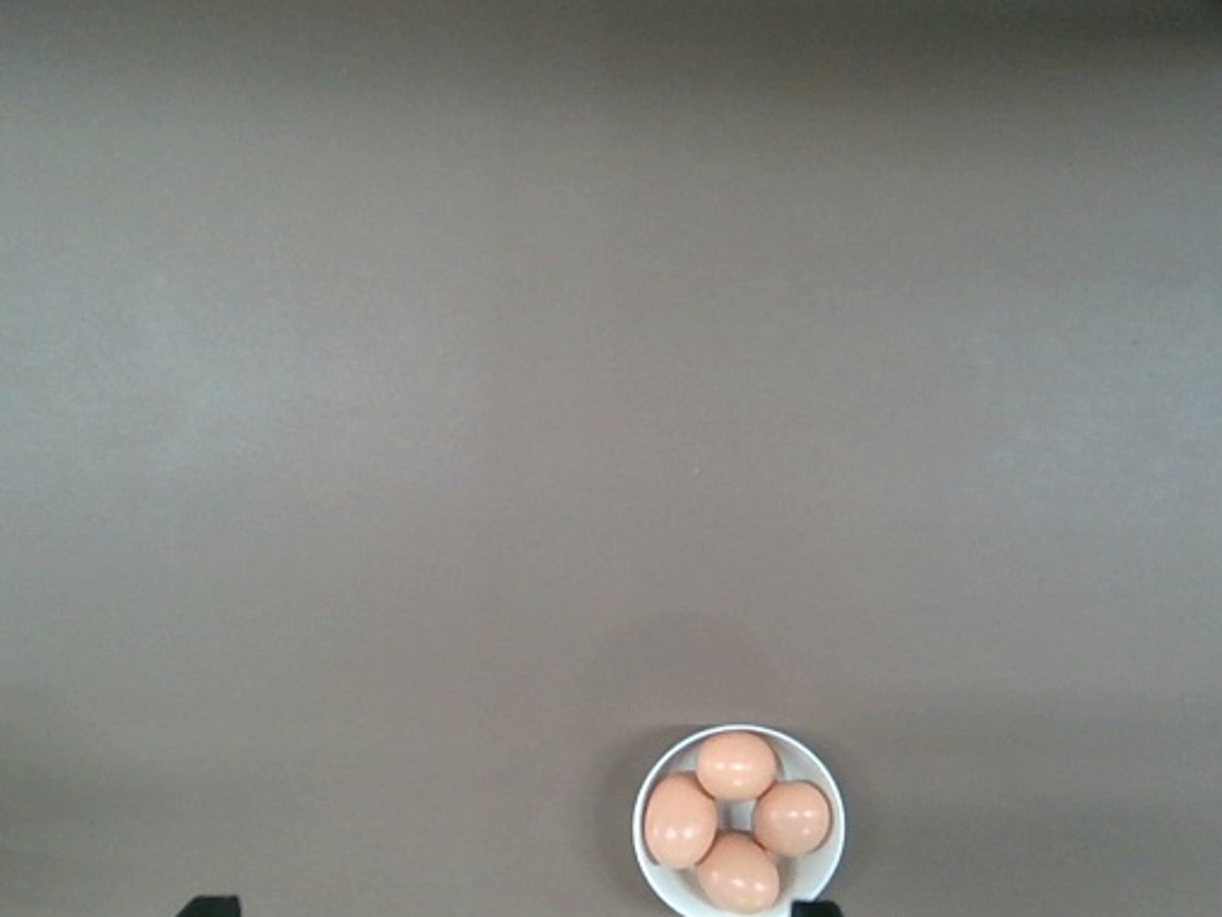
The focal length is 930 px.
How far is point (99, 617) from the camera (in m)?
0.571
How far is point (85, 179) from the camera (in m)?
0.546
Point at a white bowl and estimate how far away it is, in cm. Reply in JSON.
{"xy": [807, 872], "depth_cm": 53.1}
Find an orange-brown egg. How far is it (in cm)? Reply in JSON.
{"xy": [679, 812], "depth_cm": 52.2}
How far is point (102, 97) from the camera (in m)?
0.541
